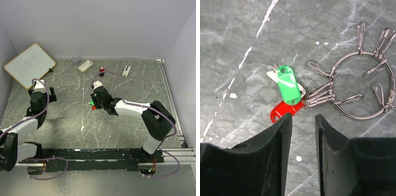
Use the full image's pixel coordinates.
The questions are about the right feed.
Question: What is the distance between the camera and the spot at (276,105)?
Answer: It's about 19.9 cm away.

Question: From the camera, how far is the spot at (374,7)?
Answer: It's roughly 19.0 cm from the lens.

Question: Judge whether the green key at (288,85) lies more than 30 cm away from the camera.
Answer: No.

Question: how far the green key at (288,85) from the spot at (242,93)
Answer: Straight line: 5.7 cm.

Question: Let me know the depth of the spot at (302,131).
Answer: Approximately 19.9 cm.

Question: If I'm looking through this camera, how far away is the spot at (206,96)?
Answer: The depth is 20.2 cm.

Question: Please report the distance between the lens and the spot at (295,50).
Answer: The spot at (295,50) sits about 19.6 cm away.

